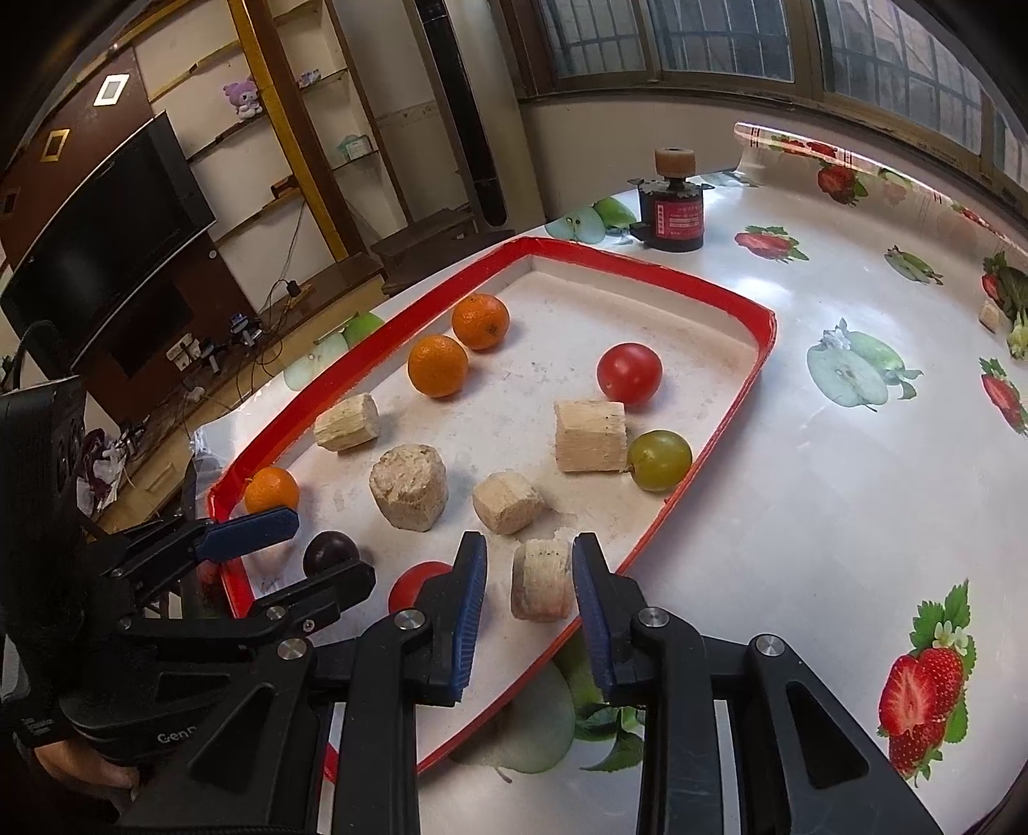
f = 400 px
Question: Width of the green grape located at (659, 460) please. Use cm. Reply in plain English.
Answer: The real-world width of the green grape located at (659, 460) is close to 3 centimeters.

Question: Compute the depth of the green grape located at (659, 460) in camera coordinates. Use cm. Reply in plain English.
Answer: The green grape located at (659, 460) sits 15 centimeters from the camera.

